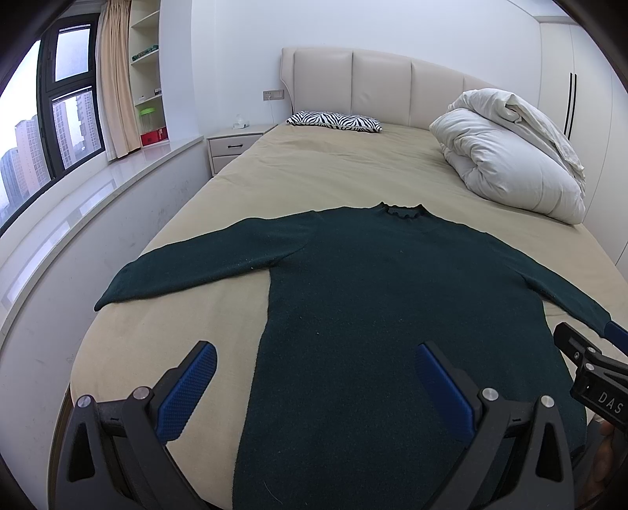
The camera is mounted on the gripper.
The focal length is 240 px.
<question>Estimate the camera's range to point x=347, y=318.</question>
<answer>Approximately 27.3cm.</answer>
<question>How far is point x=209, y=428 to point x=298, y=433?</question>
<answer>It's about 8.8cm.</answer>
<question>Depth estimate for point x=433, y=132, please.</question>
<answer>I'd say 77.5cm.</answer>
<question>Quick sanity check: point x=288, y=342 more than 10cm out from the camera?</question>
<answer>yes</answer>
<question>From where the camera stands, is point x=393, y=91 or point x=298, y=433 closer?</question>
<answer>Point x=298, y=433.</answer>
<question>How far away does point x=209, y=428 sit from the point where this was shot?</question>
<answer>It's about 17.8cm away.</answer>
<question>Work out how far point x=442, y=91 is from the camera's viewpoint.</question>
<answer>About 117.2cm.</answer>
